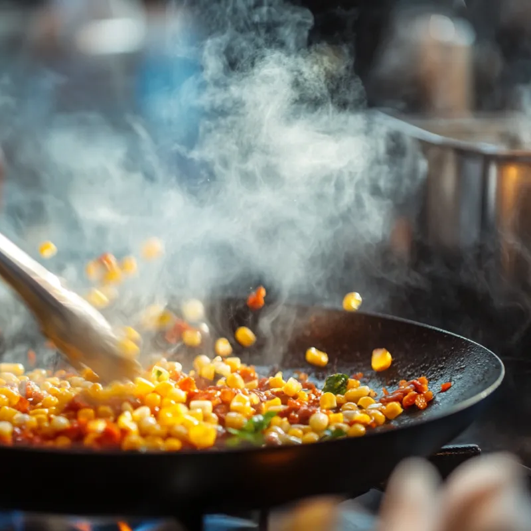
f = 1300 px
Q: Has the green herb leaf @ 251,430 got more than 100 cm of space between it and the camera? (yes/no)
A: No.
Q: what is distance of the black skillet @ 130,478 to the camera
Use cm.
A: 51.6 cm.
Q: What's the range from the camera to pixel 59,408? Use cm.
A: 64.0 cm.
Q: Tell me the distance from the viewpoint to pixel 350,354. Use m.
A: 0.731 m.
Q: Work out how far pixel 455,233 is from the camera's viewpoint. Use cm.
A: 79.1 cm.
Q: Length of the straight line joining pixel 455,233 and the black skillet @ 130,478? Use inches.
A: 14.0 in.
